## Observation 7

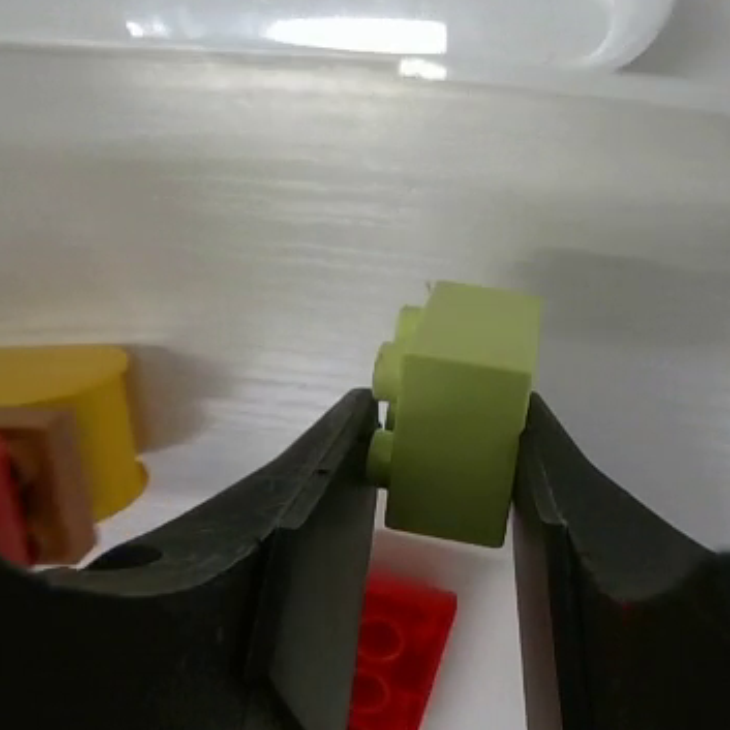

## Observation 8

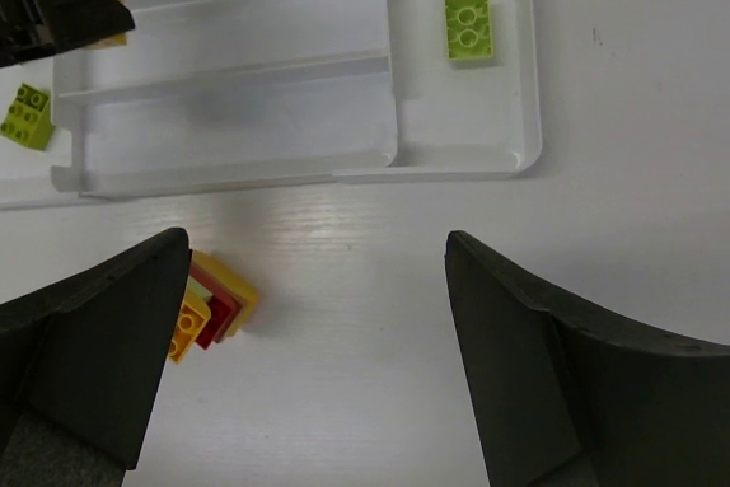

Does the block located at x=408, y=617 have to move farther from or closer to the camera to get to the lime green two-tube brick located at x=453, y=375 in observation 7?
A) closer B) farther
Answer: A
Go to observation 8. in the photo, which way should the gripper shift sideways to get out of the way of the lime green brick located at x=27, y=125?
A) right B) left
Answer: A
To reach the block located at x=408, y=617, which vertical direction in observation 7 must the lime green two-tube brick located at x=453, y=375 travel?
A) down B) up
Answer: A
